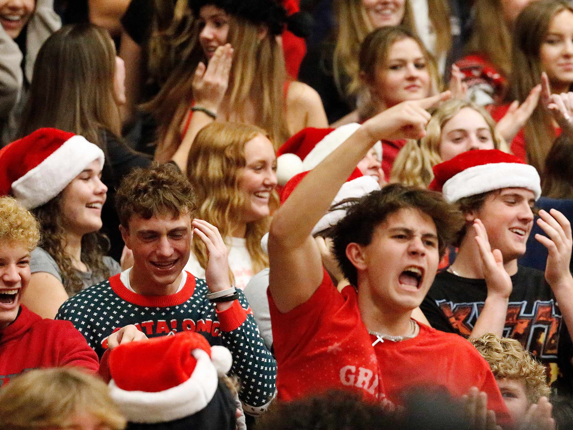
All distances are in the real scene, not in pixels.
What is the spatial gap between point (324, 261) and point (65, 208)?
1136mm

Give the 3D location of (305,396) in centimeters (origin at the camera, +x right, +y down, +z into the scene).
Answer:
(4, 39, 416)

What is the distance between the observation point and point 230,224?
895 centimetres

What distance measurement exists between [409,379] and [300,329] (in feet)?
1.39

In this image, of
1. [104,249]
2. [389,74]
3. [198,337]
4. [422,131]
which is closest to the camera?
[198,337]

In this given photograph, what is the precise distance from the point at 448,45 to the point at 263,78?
271 cm

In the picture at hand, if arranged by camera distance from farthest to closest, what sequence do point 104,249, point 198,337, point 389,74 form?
1. point 389,74
2. point 104,249
3. point 198,337

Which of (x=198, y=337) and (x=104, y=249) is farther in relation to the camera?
(x=104, y=249)

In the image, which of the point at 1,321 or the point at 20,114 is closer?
the point at 1,321

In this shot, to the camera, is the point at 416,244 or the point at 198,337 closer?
the point at 198,337

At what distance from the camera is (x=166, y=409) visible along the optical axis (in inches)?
182

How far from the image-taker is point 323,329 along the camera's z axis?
6.02 m

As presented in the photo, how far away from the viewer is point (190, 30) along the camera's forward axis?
10.9m

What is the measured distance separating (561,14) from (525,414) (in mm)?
6459

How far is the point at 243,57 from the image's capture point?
10.6 metres

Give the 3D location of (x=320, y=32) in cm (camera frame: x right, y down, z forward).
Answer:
(23, -123, 1309)

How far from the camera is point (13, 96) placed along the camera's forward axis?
30.3 ft

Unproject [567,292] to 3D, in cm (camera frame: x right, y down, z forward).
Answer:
(111, 31, 769)

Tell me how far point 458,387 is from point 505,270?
2288 millimetres

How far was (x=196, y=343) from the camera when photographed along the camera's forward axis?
495 centimetres

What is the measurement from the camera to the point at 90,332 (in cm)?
676

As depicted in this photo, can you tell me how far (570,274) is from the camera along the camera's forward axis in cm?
789

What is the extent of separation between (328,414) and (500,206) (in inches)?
182
